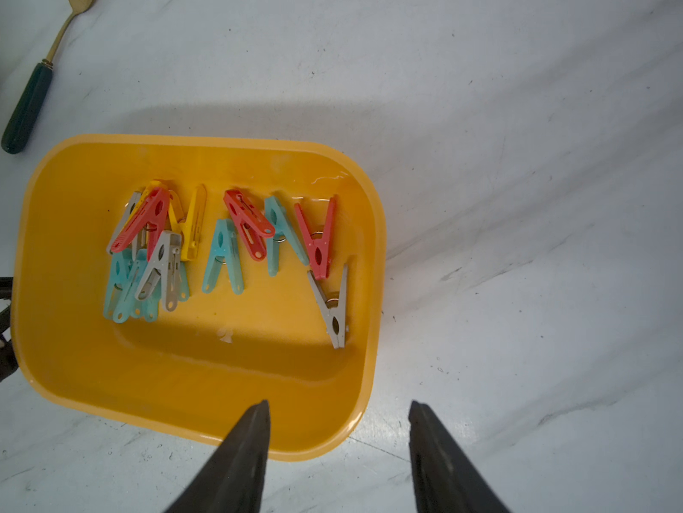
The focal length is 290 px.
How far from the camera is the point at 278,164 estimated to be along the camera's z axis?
18.4 cm

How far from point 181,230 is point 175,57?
0.148 metres

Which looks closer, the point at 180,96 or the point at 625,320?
the point at 625,320

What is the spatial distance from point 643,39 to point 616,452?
25.1 cm

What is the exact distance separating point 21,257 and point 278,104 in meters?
0.199

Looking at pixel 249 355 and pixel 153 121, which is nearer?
pixel 249 355

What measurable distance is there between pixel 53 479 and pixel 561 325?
1.446 feet

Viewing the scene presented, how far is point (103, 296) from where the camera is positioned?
240 millimetres

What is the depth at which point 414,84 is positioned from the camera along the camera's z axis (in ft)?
0.702

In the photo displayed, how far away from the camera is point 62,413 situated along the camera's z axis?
260 millimetres

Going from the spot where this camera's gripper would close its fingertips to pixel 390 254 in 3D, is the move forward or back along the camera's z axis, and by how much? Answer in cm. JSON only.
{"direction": "forward", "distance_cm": 11.8}

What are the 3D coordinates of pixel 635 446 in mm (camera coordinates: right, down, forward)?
(188, 114, 184)

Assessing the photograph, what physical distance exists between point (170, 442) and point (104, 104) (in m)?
0.287

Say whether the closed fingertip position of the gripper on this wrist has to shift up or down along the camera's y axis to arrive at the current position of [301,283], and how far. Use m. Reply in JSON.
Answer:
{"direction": "up", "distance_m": 0.031}

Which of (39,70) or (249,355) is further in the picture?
(39,70)

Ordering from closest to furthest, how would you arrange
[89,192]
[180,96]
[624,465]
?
[624,465] → [89,192] → [180,96]

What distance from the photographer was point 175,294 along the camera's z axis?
0.231 metres

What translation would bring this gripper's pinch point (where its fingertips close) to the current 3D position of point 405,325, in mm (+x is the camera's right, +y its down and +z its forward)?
(46, -4, 115)

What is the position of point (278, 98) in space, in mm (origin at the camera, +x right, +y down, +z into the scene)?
(-52, -119, 233)

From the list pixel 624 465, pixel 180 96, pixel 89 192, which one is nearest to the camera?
pixel 624 465

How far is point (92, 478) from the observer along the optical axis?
0.831 ft

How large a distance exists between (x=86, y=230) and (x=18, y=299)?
0.197 ft

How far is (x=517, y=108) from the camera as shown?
201mm

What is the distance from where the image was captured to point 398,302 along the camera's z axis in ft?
0.694

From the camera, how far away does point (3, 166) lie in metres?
0.282

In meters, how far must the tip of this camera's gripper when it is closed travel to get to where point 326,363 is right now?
0.126

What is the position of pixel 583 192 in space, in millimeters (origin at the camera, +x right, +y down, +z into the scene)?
(162, -40, 193)
